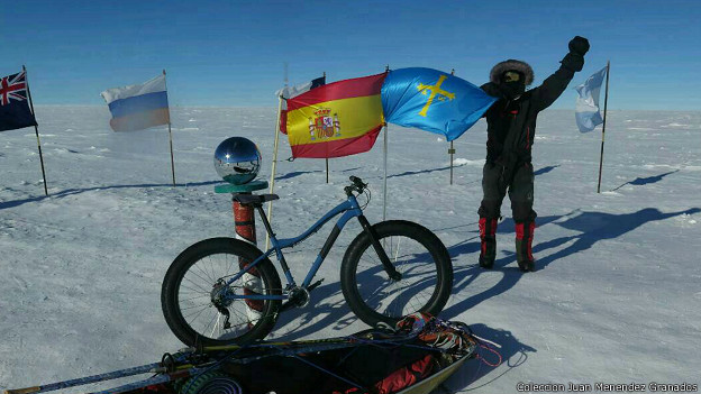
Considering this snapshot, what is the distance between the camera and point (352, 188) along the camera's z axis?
3.50 meters

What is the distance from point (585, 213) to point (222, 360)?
829 cm

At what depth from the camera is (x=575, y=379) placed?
9.15 ft

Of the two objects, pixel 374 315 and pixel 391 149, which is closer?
pixel 374 315

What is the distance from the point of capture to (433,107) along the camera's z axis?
443 centimetres

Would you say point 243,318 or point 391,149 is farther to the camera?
point 391,149

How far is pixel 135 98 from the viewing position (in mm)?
11109

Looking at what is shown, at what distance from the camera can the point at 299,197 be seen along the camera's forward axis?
10.4 metres

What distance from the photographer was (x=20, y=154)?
55.2 ft

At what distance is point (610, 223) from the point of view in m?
7.77

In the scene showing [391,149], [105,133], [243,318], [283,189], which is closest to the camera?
[243,318]

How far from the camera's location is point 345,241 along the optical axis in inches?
257

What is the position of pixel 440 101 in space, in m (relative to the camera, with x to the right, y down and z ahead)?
(0.90, -0.95, 4.41)

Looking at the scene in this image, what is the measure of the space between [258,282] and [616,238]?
5.69m

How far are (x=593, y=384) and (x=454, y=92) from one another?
9.12ft

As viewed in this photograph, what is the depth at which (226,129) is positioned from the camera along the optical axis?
41.3 metres

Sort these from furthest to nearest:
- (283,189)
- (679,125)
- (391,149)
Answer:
(679,125) > (391,149) > (283,189)

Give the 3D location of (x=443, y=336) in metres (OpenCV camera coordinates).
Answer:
(0.61, 0.92, 2.92)

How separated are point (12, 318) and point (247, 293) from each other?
200 cm

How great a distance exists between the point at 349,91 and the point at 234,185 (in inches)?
78.2

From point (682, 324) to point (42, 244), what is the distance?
7.18 m

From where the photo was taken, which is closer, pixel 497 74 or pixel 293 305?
pixel 293 305

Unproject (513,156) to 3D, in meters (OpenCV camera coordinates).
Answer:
(1.75, -0.43, 4.73)
